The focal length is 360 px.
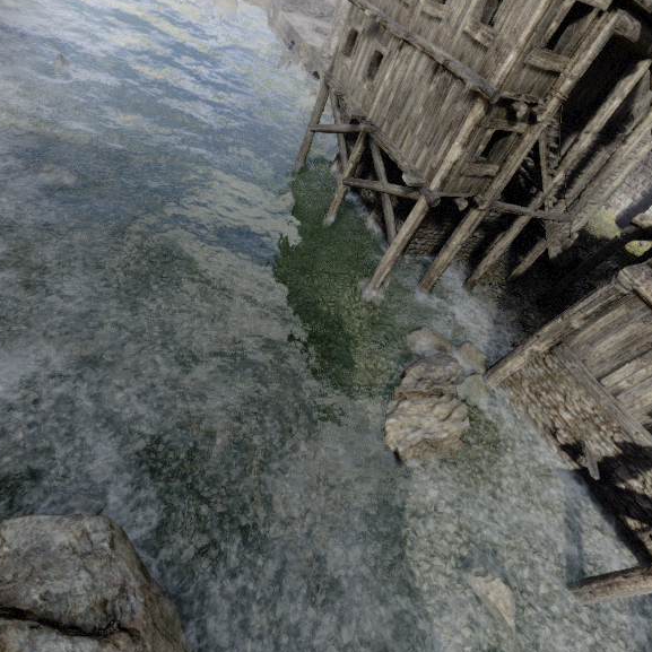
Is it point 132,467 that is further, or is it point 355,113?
point 355,113

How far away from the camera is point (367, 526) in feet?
27.3

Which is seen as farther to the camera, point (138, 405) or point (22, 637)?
point (138, 405)

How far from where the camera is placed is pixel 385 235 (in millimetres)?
16122

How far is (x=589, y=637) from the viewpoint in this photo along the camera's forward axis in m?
8.01

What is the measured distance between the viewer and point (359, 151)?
550 inches

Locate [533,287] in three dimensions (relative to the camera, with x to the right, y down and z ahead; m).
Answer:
(9.26, -1.74, 16.08)

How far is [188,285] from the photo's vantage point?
37.8 ft

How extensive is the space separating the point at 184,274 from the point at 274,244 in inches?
155

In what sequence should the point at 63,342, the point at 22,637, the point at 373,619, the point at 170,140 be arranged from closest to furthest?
the point at 22,637 < the point at 373,619 < the point at 63,342 < the point at 170,140

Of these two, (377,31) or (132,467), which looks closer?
(132,467)

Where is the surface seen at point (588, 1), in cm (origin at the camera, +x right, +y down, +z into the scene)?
(590, -731, 790)

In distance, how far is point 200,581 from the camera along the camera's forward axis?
22.2 feet

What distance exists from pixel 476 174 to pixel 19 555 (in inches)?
513

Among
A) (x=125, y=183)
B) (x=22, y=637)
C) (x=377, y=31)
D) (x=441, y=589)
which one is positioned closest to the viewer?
(x=22, y=637)

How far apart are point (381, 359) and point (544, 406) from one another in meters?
4.91

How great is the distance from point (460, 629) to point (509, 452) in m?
4.71

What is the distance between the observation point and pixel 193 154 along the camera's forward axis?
56.0 ft

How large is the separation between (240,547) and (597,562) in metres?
8.67

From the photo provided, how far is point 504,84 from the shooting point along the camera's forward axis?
349 inches

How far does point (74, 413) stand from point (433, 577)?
8575 mm

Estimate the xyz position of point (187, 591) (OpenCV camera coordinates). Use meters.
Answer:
(-2.48, 4.72, 6.61)

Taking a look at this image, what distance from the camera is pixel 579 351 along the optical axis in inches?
386
